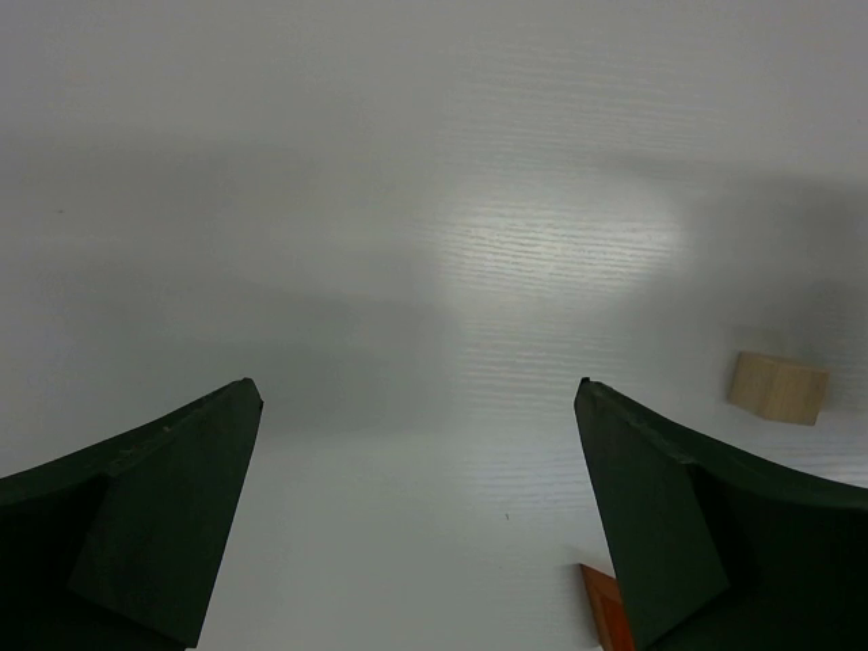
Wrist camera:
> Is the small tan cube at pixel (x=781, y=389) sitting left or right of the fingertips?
Right.
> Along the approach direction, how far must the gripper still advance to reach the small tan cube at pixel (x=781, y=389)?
Around 6.1 cm.
